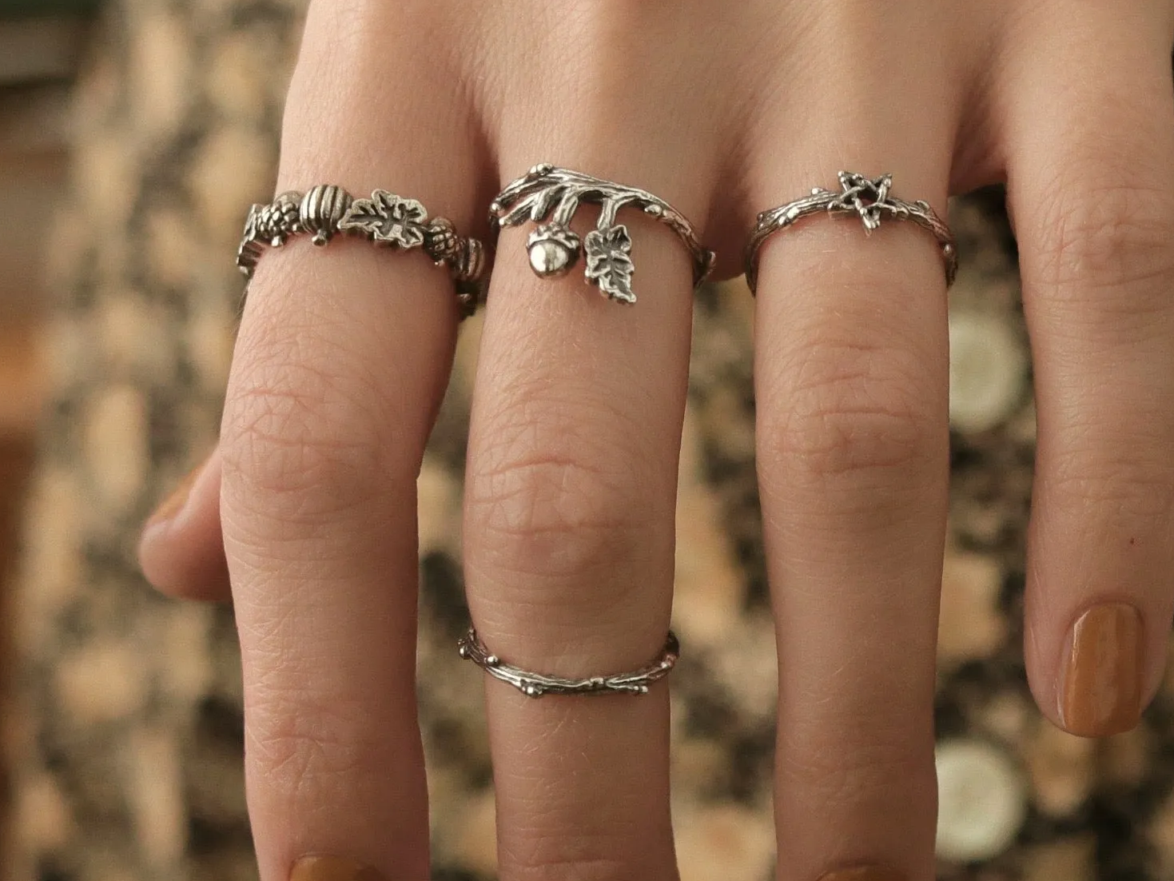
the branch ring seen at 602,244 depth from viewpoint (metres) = 0.167
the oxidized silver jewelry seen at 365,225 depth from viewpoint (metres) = 0.171
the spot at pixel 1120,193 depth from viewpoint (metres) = 0.173
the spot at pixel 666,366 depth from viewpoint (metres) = 0.170
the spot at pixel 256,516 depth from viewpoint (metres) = 0.170
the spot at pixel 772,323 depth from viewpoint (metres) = 0.173
